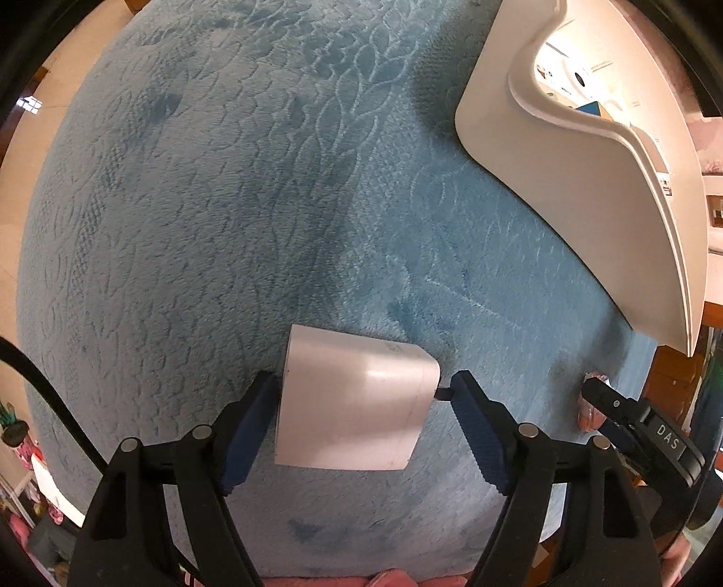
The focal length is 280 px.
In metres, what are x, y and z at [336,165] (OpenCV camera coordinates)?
(-0.010, -0.055, 0.102)

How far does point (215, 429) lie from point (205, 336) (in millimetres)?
43

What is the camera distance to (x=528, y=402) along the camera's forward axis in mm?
151

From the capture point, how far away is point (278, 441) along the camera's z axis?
96 millimetres

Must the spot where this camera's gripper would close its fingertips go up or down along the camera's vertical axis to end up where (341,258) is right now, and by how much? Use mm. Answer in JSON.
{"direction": "up", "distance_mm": 51}

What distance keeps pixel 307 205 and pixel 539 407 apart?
0.191 m

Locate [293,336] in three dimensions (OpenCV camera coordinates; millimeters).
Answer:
(-24, 12, 95)

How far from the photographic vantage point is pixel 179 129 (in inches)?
3.25

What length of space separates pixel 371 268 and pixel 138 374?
118 millimetres

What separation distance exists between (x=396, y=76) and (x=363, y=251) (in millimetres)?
89

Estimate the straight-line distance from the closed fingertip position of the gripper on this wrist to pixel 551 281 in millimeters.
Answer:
124

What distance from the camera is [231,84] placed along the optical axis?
0.084m

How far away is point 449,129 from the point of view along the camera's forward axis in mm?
110

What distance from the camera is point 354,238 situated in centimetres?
10.8

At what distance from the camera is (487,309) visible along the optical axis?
0.129 m

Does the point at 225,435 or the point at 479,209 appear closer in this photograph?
the point at 225,435

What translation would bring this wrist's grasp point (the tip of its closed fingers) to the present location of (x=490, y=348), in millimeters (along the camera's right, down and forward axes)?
(67, -10, 3)

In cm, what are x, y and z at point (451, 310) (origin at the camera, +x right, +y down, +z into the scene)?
(4.1, 0.4, 12.4)

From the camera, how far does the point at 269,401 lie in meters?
0.097

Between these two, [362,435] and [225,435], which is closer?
[225,435]

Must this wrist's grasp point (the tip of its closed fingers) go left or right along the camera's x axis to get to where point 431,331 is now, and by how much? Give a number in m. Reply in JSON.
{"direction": "right", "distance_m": 0.032}

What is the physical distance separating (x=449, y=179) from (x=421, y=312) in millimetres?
62

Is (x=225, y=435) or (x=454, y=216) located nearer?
(x=225, y=435)

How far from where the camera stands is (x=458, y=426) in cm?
13.8

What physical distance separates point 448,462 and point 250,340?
0.433 feet
